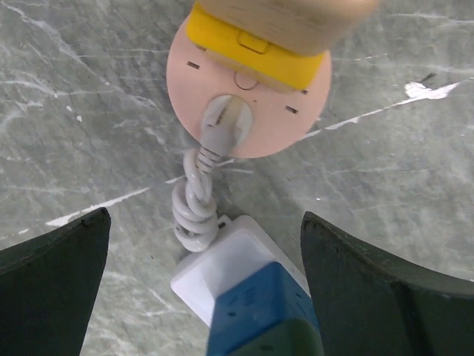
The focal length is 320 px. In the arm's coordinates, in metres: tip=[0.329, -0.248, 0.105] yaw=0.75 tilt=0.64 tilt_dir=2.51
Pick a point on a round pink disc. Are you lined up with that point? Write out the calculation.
Round pink disc: pixel (200, 81)
Going straight down, the gripper lands at: (228, 170)
Gap right in the picture ≈ -0.016 m
Gap up in the picture ≈ 0.064 m
Picture right, in the arm's axes = (cos(yaw), sin(yaw)) = (cos(0.75), sin(0.75)) = (0.732, 0.682)
Picture up, in the arm's axes = (-sin(yaw), cos(yaw)) = (-0.682, 0.732)
Move = gap right × picture right + gap up × picture up = -0.016 × (0.732, 0.682) + 0.064 × (-0.682, 0.732) = (-0.055, 0.036) m
Target = tip + move = (0.329, -0.248) + (-0.055, 0.036) = (0.274, -0.212) m
Length of the move = √((-0.055)² + 0.036²) = 0.066 m
Lined up (within 0.02 m)? 0.066 ≥ 0.02, so no
